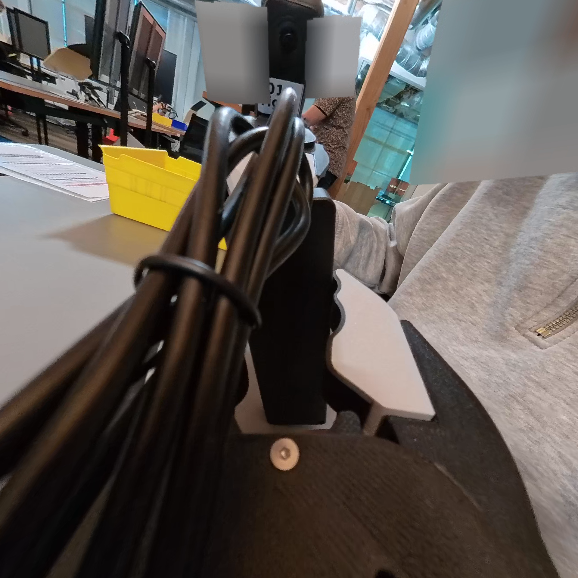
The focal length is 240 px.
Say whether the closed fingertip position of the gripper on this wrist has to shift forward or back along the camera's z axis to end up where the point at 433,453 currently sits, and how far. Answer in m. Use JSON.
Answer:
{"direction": "back", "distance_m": 0.091}

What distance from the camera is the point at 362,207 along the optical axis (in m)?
4.553

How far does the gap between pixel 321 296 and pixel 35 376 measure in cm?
19.5

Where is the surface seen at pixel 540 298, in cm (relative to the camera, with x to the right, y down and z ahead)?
(19.9, 0.7, 19.2)

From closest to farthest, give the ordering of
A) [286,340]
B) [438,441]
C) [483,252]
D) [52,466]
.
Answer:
[52,466] → [438,441] → [286,340] → [483,252]

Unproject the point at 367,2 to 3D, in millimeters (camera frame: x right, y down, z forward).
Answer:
(953, -3493, 2957)

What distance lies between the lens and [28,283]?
229mm

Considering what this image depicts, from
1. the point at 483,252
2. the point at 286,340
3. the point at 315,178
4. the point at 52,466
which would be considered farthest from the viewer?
the point at 483,252

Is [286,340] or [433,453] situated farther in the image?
[286,340]

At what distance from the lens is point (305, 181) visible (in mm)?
92

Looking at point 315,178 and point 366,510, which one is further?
point 315,178

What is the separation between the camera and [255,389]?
0.214 metres

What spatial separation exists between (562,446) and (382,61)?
3152 mm

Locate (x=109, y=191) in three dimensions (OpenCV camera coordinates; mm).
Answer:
(-292, -158, 396)

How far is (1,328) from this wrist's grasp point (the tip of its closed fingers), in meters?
0.223

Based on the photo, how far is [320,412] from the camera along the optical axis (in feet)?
0.550

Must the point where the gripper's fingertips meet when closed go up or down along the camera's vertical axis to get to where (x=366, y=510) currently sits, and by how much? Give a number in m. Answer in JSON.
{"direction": "down", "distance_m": 0.048}

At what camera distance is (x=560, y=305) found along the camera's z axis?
18.0 centimetres

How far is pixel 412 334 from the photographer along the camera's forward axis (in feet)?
0.281

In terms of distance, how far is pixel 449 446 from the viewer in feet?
0.181

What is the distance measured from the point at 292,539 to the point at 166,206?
1.490 ft

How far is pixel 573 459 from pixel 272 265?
0.668 ft

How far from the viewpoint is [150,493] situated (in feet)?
0.145

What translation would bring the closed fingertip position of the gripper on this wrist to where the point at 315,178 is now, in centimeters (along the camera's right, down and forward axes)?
(2.1, -7.2, 3.2)

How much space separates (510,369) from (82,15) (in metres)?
7.799

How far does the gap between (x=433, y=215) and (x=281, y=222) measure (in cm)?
32.6

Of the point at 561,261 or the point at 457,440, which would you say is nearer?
the point at 457,440
